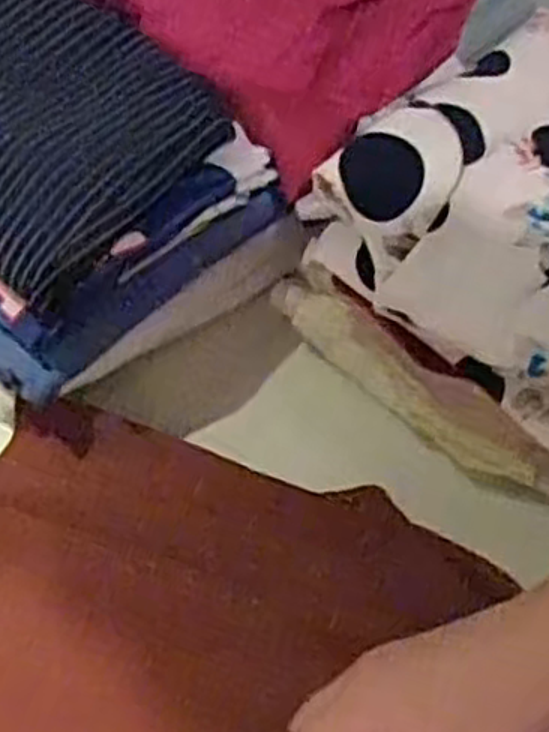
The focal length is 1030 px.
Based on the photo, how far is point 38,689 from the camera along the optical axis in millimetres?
509

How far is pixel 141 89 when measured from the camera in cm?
55.3

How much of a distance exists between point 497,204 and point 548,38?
0.477 feet

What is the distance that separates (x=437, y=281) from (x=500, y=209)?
0.061 m

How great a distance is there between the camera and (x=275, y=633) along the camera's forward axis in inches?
20.73

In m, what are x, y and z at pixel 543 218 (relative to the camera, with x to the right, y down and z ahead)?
(0.140, -0.077, 0.524)

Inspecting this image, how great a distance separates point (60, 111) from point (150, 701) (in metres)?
0.303

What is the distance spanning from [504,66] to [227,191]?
0.180 metres

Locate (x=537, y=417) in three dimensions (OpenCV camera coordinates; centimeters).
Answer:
(13.2, 2.5, 51.4)

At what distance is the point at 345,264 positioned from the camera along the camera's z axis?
0.546 m

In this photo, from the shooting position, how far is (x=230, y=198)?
0.594 m

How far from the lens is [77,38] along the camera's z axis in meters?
0.557

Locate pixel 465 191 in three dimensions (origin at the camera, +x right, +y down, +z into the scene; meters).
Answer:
(0.101, -0.093, 0.534)

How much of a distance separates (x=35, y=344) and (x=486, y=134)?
0.886 ft

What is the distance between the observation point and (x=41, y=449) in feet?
1.955

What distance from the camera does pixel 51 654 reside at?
515 mm

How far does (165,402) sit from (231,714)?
0.703 ft

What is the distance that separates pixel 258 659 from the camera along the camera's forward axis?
1.716 feet
